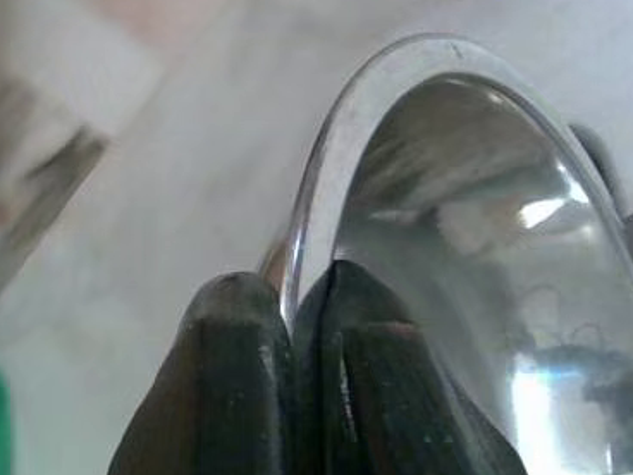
Question: Camera distance of the point at (246, 222)? Roughly is fine.
Answer: 74cm

Question: Is it more than 100cm from the camera to the point at (269, 11)? Answer yes or no.
Answer: no

Question: Is the polished steel plate seen at (508, 353) nearer the camera than the point at (381, 18) is? Answer yes or no.
Answer: yes

Question: Give me the range from the camera to the point at (319, 272). Roughly is fine.
Answer: 9cm

Question: How far away does the point at (50, 40) sit from the point where this was shot? Roughly is fine.
Answer: 78cm

Question: Determine whether the point at (110, 286) is positioned at a distance of less than 50cm from the camera. Answer yes or no.
Answer: no

Question: How far off is the point at (78, 315) from whoever took this picture? Roughly is fine.
Answer: 81cm

